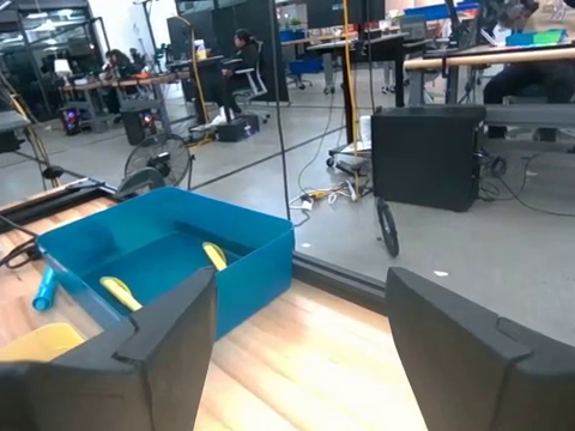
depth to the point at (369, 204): 104 in
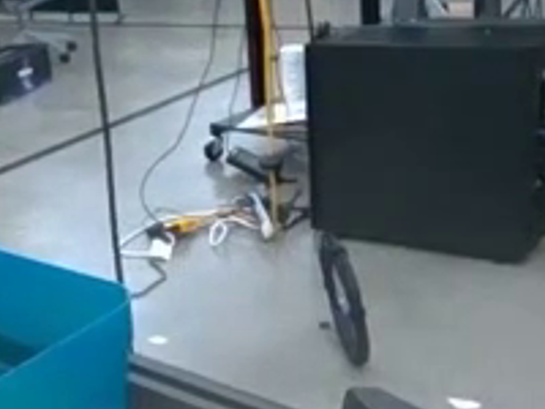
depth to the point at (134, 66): 197 in
